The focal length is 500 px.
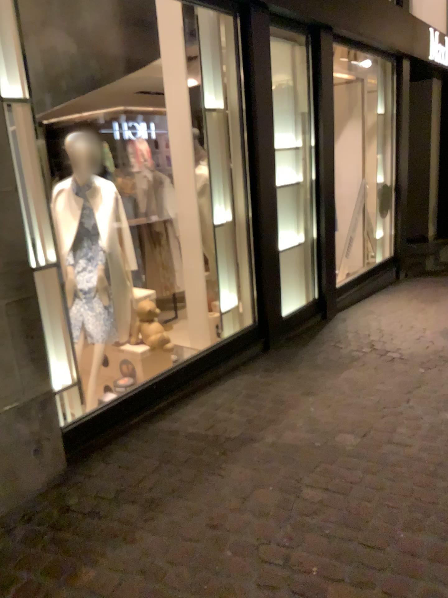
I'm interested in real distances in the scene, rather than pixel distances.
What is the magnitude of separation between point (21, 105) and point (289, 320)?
2918mm

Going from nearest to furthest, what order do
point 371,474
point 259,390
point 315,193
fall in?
point 371,474 < point 259,390 < point 315,193

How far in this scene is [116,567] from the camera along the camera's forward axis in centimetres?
181

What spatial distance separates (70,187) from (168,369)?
4.55 feet

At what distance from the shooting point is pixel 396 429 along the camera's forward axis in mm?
2676

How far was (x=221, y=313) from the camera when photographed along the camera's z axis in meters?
4.18

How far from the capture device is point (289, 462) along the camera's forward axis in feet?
7.95

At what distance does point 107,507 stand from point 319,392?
5.02ft

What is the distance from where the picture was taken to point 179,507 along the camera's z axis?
6.99ft

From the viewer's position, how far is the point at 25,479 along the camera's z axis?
7.13ft

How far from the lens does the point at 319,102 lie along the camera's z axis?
14.1ft

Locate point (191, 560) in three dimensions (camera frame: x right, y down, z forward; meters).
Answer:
(-0.11, 0.97, 1.82)

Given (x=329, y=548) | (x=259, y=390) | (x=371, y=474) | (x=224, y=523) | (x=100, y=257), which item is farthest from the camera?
(x=100, y=257)

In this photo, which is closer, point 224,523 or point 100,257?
point 224,523

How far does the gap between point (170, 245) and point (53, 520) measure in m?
3.19

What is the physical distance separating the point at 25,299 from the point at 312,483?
4.89 ft

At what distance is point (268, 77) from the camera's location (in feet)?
11.6

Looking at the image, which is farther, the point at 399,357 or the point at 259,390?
the point at 399,357

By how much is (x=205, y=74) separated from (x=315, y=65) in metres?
1.11

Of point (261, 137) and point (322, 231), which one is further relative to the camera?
point (322, 231)

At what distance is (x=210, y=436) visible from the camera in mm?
2689

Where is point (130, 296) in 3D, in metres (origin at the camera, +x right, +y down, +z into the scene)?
(-0.65, 0.03, 3.56)

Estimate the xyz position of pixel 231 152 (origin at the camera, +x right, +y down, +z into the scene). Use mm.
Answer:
(60, -1049, 3748)
